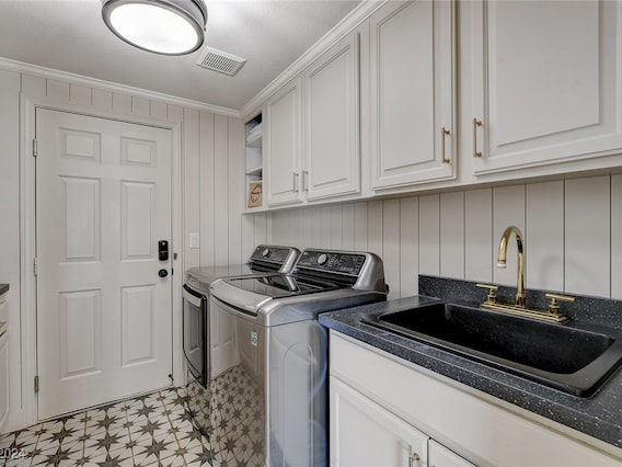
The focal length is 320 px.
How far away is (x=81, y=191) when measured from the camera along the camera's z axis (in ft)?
7.14

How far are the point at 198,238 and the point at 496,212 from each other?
210 cm

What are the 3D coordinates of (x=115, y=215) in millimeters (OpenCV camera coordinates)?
(-1399, -129, 2277)

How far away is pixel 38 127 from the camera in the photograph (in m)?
2.05

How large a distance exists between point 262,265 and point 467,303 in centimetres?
153

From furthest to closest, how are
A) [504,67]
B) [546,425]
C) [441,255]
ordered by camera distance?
[441,255] > [504,67] > [546,425]

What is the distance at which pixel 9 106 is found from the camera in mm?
1947

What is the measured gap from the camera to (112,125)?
227 cm

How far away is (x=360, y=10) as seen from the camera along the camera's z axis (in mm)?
1418

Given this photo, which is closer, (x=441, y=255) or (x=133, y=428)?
(x=441, y=255)

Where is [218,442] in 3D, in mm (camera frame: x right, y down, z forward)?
(-445, 1006, 1526)

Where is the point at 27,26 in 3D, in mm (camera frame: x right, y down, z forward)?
(-1410, -1029, 1590)

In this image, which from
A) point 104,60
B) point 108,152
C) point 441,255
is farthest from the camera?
point 108,152

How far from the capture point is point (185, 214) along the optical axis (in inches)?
98.7

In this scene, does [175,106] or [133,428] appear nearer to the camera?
[133,428]

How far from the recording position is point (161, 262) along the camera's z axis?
2.43 meters

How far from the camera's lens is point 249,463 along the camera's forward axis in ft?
4.25

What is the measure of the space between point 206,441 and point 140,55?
226cm

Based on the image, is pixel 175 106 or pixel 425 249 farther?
pixel 175 106

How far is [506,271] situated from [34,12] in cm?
238

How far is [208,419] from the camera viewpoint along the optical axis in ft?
5.84

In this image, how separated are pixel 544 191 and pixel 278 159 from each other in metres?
1.46

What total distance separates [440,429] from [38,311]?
242cm
